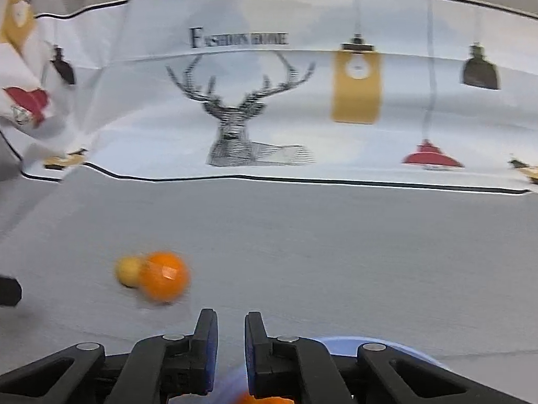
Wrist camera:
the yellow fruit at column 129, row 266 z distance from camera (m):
0.31
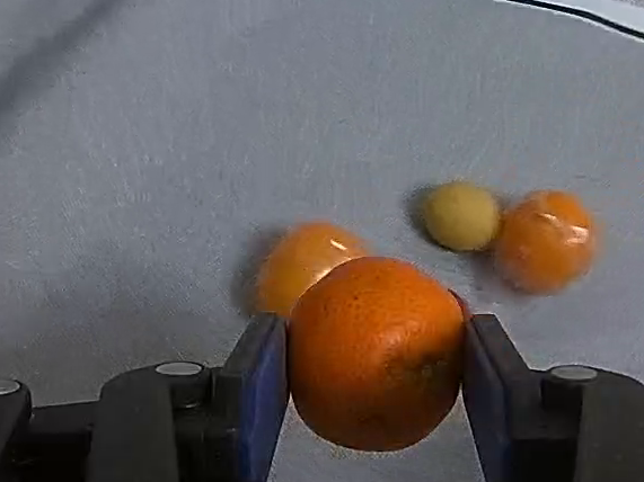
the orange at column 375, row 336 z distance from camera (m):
0.14
